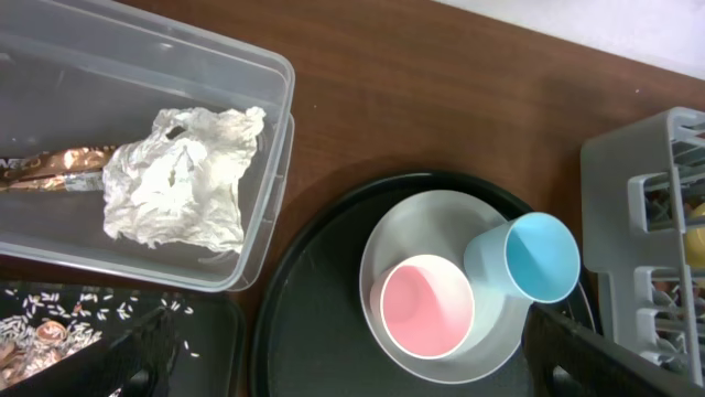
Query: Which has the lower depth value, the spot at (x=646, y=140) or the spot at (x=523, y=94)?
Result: spot at (x=646, y=140)
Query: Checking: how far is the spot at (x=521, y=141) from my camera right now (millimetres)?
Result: 443
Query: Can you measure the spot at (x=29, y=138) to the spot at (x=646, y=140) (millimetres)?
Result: 610
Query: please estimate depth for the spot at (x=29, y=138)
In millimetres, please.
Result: 318
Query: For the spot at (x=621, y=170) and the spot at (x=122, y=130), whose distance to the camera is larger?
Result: spot at (x=621, y=170)
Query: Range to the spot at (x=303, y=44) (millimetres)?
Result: 407
